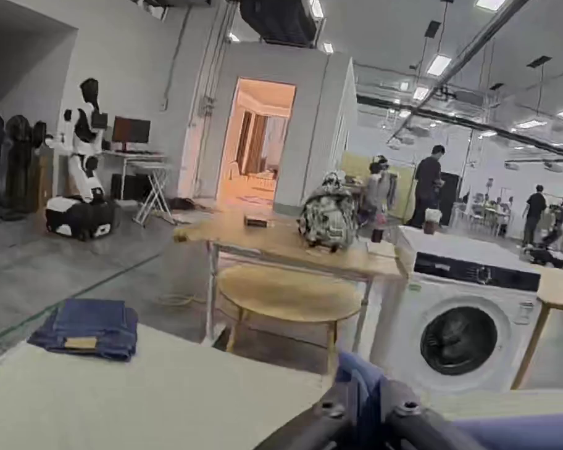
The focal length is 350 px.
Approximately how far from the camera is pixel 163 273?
9.645 feet

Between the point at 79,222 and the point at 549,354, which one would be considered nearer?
the point at 549,354

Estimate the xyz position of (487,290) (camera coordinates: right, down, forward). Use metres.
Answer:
(0.819, 0.271, 1.229)

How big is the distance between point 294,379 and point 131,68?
5668 mm

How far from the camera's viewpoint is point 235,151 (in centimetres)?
701.1

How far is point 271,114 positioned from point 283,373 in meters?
6.37

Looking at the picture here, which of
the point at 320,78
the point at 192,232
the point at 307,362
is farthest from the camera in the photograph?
the point at 320,78

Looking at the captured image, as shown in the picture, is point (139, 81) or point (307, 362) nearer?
point (307, 362)

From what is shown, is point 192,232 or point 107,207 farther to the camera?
point 107,207

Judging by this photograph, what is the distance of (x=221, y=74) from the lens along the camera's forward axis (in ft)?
20.68

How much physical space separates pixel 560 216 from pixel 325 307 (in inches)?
237.45

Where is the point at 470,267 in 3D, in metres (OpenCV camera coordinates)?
(0.735, 0.172, 1.237)

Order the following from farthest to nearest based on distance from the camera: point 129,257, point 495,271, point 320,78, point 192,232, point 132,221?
point 320,78 → point 132,221 → point 129,257 → point 192,232 → point 495,271

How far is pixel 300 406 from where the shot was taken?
747mm

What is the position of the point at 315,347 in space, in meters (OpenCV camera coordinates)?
(0.187, 0.753, 2.077)

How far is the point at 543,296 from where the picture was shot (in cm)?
123.1

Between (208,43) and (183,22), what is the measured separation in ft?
2.17

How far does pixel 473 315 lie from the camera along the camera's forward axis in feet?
4.22

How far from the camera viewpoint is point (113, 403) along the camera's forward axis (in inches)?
25.07

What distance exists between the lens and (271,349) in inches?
78.42

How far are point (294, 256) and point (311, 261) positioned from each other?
0.243 feet

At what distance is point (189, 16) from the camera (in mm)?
5557

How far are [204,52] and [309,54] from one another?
189.3 cm
